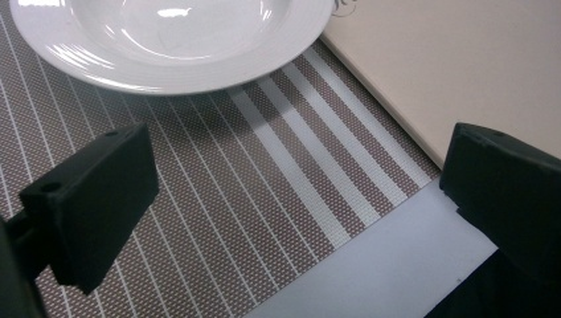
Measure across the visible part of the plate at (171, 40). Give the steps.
Real size ≈ 15.5 cm
Edge pixels: (32, 47), (306, 47)
Size in pixels = 306 - 32 = 274 px
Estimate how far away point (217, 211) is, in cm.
16.3
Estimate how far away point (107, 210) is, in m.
0.067
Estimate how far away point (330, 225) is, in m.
0.165
